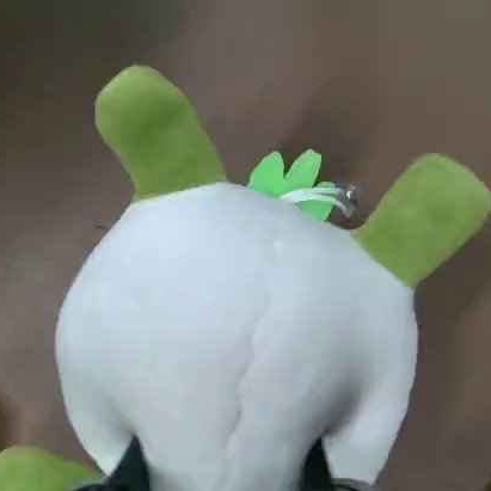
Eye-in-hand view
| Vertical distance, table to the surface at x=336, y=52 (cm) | 0.0 |
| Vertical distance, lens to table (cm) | 22.0 |
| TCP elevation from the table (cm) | 6.1 |
